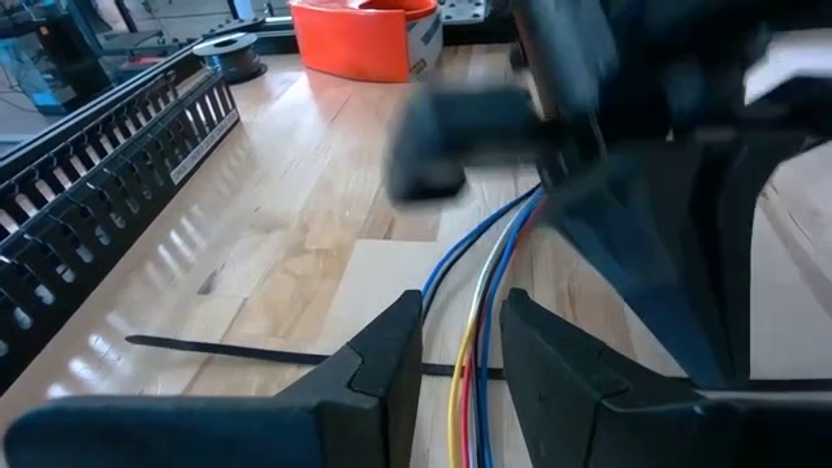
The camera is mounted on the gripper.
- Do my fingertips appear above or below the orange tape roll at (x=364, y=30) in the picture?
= below
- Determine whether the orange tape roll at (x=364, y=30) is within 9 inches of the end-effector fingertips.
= no
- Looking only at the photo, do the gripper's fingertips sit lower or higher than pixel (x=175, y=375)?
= higher
